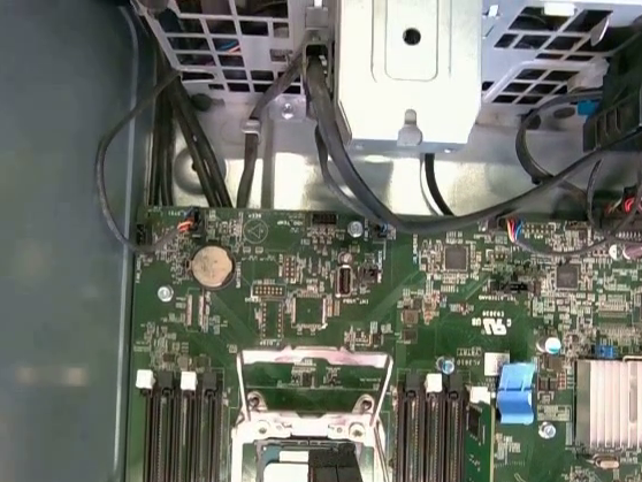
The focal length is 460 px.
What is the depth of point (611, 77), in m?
0.184
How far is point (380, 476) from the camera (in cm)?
22.5
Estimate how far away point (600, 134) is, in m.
0.184
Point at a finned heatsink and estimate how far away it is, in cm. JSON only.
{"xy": [626, 403], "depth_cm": 22.2}
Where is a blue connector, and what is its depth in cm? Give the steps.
Pixel: (516, 390)
Endpoints: (515, 423), (516, 362)
Size in pixels = √((516 − 515)² + (423 − 362)²) = 61 px
True size ≈ 3.0 cm
Depth = focal length × true size / size in pixels = 460 × 3.0 / 61 = 22.6 cm
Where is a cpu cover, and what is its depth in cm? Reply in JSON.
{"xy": [315, 358], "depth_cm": 22.9}
